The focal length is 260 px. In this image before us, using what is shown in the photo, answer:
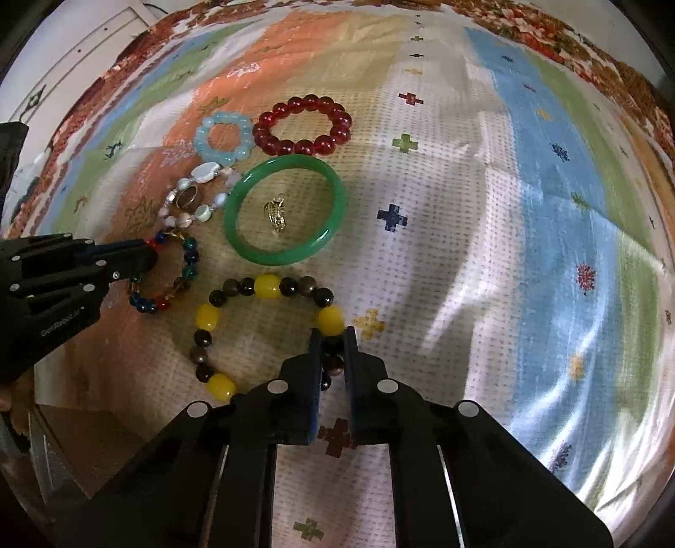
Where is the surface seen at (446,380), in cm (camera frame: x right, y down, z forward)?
(5.0, 4.8, 10.5)

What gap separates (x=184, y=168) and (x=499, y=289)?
0.758ft

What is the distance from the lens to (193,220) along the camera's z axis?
0.15 m

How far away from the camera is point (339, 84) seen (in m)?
0.18

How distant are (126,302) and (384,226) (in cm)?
17.2

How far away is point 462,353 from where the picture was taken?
0.11m

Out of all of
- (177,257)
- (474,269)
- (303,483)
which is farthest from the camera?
(177,257)

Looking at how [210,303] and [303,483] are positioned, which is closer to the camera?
[303,483]

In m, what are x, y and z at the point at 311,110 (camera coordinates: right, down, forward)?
(-0.020, -0.127, 0.169)

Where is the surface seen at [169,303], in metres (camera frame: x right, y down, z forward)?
(-0.099, 0.016, 0.130)

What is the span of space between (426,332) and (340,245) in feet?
0.20

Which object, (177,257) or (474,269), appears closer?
(474,269)

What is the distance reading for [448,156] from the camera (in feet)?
0.46

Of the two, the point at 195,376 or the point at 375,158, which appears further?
the point at 375,158

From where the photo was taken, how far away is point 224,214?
0.14m

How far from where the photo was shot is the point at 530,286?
0.375 feet

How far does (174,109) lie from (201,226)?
0.19 meters

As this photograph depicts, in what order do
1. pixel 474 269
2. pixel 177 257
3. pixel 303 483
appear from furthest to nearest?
1. pixel 177 257
2. pixel 474 269
3. pixel 303 483

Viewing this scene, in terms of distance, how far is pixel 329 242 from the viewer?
133mm

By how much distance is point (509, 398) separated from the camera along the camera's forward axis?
3.84 inches

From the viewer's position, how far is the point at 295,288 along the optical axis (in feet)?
0.41

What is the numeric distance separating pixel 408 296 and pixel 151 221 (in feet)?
0.60

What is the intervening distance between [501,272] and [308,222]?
10.8 centimetres
